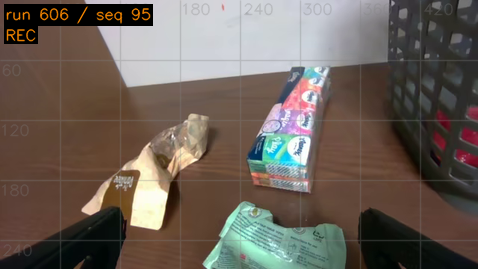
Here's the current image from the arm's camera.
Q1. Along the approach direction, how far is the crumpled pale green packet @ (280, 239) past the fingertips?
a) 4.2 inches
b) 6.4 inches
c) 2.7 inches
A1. c

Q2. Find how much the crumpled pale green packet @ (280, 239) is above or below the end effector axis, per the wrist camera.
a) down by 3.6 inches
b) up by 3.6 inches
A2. a

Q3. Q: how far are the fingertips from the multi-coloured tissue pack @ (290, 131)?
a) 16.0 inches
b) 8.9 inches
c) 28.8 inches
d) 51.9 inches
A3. b

